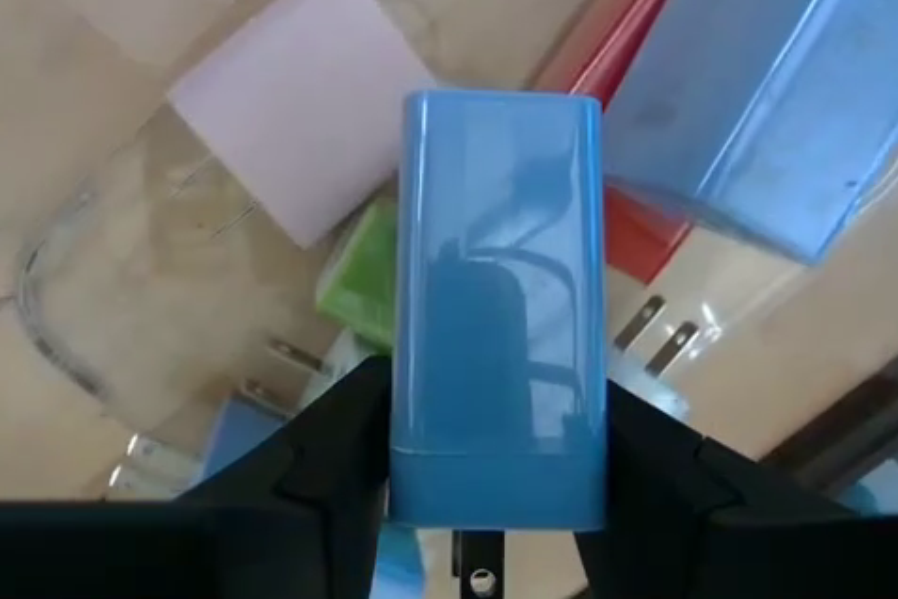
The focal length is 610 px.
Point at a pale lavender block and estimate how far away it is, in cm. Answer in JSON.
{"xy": [287, 100], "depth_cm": 11.9}
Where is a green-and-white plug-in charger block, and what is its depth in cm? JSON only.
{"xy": [354, 292], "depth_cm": 13.5}
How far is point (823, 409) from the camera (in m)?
0.201
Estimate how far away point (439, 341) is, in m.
0.080
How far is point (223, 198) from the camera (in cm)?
15.2
